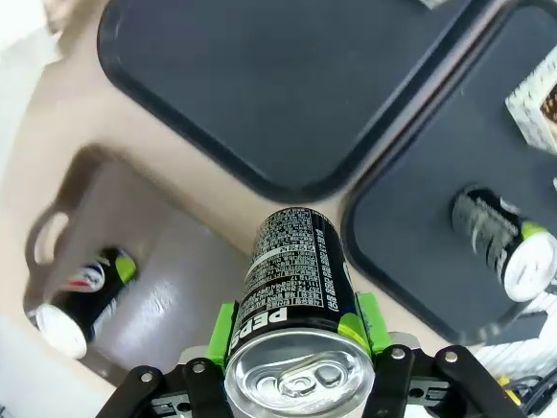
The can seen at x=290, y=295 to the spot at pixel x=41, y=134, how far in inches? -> 13.0
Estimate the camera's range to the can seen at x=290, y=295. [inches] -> 4.5
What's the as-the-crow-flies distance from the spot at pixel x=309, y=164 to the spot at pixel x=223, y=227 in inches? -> 3.9
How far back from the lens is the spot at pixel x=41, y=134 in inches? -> 11.8
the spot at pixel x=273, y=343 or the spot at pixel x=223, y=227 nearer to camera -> spot at pixel x=273, y=343
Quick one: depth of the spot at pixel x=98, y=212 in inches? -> 12.7
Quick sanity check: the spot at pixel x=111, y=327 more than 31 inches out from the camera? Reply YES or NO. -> NO
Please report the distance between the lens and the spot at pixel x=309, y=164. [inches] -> 11.7
